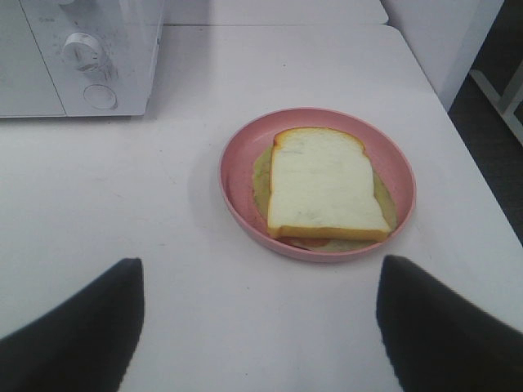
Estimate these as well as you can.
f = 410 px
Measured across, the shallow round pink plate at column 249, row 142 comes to 20.5 centimetres.
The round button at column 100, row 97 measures 3.6 centimetres across.
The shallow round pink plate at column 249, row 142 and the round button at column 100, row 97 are 18.1 centimetres apart.
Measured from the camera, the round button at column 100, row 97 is 48.0 centimetres away.
